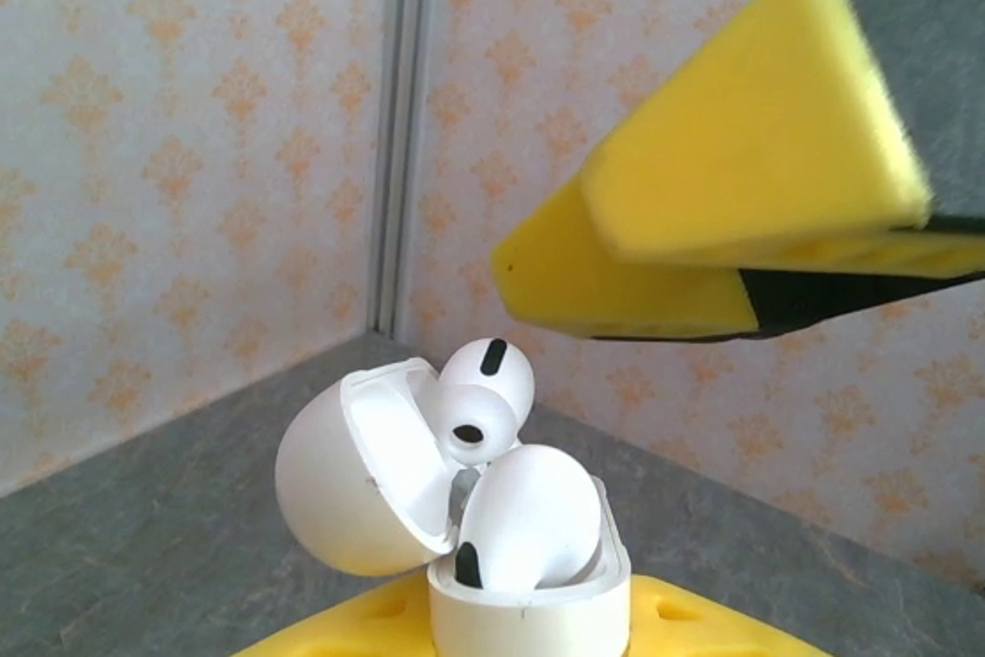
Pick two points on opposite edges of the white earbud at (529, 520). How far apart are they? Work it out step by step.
Real size ≈ 1.4 cm
Opposite edges: (467, 510), (599, 532)
Apparent size = √((599 − 467)² + (532 − 510)²) = 134 px
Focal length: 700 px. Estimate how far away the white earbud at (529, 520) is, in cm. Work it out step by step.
Depth = focal length × real size ÷ apparent size = 700 × 1.4 ÷ 134 = 7.3 cm
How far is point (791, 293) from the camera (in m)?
0.161
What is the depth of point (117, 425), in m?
0.632
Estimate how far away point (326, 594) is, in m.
0.499
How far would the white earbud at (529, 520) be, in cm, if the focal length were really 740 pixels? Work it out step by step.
Depth = focal length × real size ÷ apparent size = 740 × 1.4 ÷ 134 = 7.7 cm
